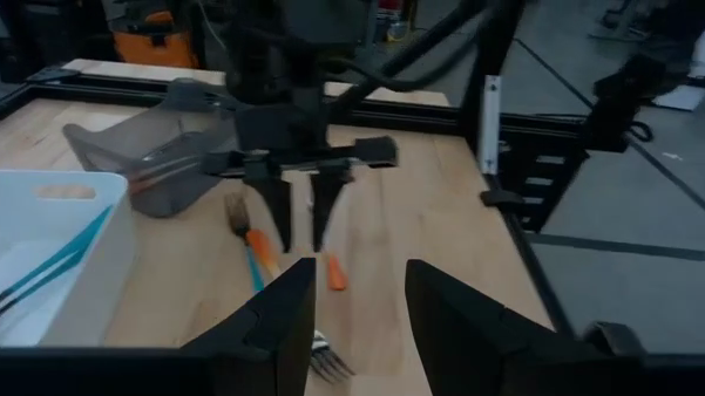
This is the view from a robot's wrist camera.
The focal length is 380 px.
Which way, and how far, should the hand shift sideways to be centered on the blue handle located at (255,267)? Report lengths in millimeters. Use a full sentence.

To line the gripper up with the blue handle located at (255,267), it needs to move 89 mm to the left.

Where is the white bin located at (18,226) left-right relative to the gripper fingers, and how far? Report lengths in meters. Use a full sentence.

Measured left/right from the fingertips, the white bin located at (18,226) sits 0.320 m to the left.

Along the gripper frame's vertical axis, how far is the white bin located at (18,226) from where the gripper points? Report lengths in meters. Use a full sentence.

In the end effector's frame, the vertical correction needed to align with the white bin located at (18,226) is 0.082 m down.

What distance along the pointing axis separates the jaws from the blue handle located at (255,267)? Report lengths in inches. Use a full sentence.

Moving straight along its axis, the tool tip reaches the level of the blue handle located at (255,267) after 9.8 in.

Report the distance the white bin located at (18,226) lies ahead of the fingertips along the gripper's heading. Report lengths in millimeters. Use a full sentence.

Only counting the approach direction, the white bin located at (18,226) is forward of the fingertip plane by 245 mm.

